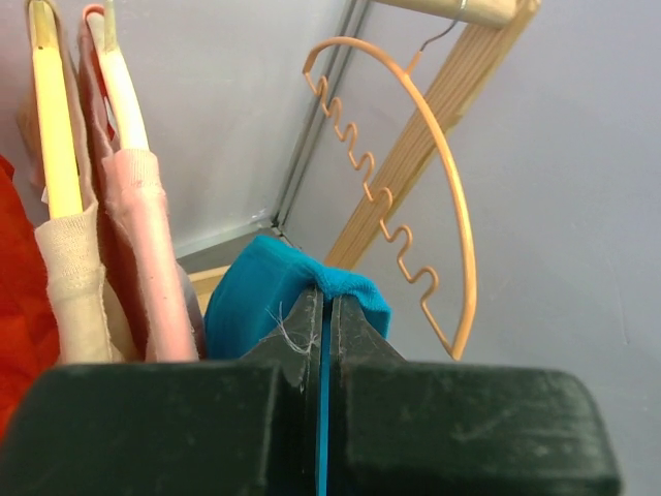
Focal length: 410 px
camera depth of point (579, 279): 53.8 cm
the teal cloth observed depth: 15.7 cm
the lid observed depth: Not in frame
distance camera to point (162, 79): 51.4 cm
